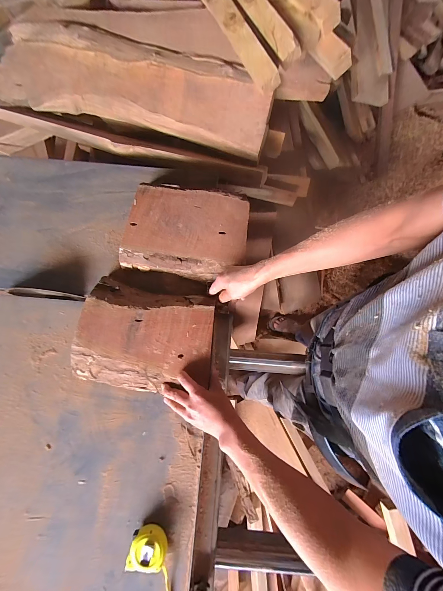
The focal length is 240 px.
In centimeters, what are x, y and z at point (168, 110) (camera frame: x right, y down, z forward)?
(-16.8, -59.0, 75.9)

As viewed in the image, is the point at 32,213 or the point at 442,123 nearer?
the point at 32,213

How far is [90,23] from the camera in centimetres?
78.4

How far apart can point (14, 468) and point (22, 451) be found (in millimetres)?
35

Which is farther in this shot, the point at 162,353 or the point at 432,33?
the point at 432,33

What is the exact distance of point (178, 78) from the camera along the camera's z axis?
0.73m

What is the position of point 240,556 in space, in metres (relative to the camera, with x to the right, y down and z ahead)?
(0.043, 0.579, 0.532)

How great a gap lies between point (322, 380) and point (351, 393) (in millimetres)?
100

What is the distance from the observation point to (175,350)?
0.53 meters

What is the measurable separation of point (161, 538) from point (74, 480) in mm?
219

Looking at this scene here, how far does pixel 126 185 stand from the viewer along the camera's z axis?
0.69 m

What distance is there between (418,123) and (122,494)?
2.27 m

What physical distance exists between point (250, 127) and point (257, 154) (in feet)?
0.26

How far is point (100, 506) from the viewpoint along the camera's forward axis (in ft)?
1.65

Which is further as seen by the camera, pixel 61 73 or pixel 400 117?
pixel 400 117

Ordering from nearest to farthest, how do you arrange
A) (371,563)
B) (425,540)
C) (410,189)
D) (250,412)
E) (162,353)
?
(425,540) < (371,563) < (162,353) < (250,412) < (410,189)

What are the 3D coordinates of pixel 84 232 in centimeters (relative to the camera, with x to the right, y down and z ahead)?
(-37.7, -17.3, 65.4)

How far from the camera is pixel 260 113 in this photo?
28.24 inches

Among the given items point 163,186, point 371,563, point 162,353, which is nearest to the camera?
point 371,563

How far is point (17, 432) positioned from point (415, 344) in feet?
2.49

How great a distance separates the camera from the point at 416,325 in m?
0.23

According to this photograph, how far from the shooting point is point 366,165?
1549 millimetres

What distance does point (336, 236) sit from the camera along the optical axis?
39.2cm
